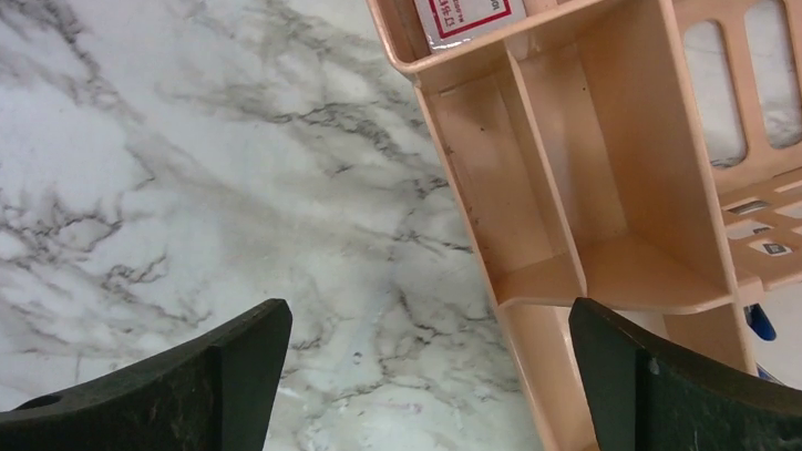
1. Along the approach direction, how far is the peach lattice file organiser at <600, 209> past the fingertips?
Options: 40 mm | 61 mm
61 mm
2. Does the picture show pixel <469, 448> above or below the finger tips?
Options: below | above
below
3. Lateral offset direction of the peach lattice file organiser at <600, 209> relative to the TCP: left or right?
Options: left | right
right
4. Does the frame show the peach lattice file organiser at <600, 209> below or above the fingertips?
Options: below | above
above
